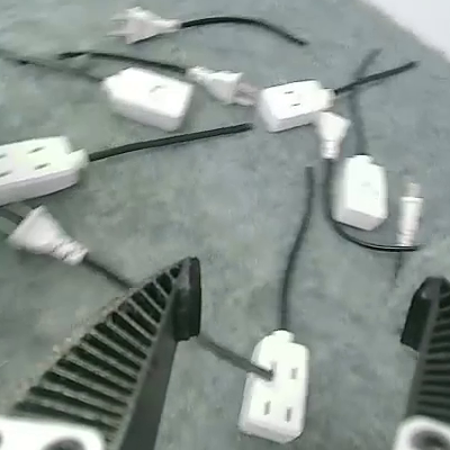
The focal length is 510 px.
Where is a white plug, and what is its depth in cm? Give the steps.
Pixel: (273, 404)
Endpoints: (246, 379), (306, 391)
Size in the image = √((306 - 246)² + (391 - 379)²) = 61 px
Physical size ≈ 3.2 cm
Depth = focal length · physical size / size in the image = 510 · 3.2 / 61 = 26.8 cm
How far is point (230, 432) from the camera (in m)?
0.272
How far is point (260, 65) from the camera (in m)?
0.409
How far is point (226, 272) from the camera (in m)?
0.315
